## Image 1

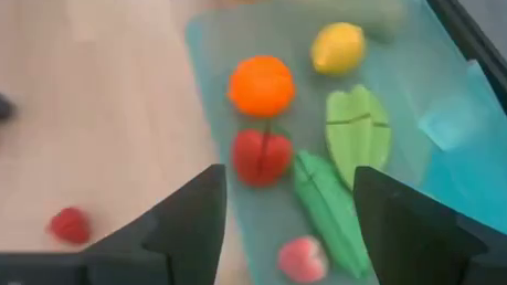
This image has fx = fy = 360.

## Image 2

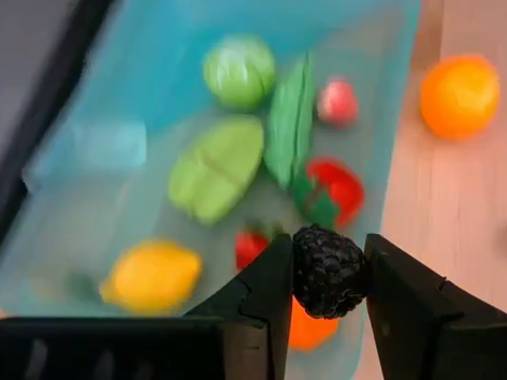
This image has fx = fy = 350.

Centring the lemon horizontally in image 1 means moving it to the left.
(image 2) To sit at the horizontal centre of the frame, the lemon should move right.
